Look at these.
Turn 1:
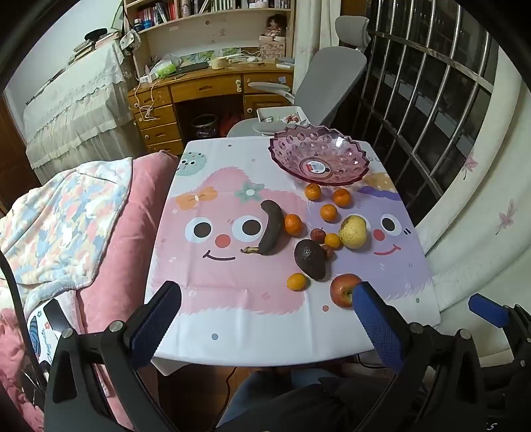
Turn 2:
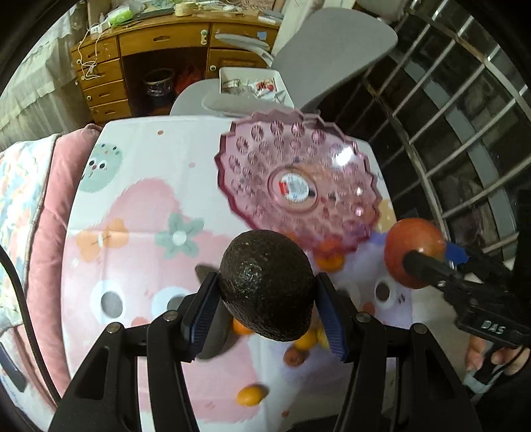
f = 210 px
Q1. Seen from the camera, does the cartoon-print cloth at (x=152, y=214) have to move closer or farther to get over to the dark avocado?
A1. Closer

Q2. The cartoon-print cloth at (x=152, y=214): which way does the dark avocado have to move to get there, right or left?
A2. Left

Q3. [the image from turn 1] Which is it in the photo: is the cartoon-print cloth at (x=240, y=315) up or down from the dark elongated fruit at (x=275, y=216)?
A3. Down

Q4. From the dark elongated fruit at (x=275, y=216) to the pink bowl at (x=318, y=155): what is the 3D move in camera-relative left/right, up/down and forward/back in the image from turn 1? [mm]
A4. Right 143 mm, then up 199 mm, then forward 174 mm

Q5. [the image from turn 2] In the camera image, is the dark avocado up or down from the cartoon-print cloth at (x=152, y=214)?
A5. Down

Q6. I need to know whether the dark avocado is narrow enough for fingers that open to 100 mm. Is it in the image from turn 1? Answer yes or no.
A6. Yes

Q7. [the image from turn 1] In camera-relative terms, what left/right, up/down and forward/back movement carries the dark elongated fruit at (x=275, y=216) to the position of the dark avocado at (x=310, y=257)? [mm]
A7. Right 62 mm, then down 76 mm, then back 54 mm

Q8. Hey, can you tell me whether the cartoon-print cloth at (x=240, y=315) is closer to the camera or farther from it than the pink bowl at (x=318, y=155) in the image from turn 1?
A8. Closer

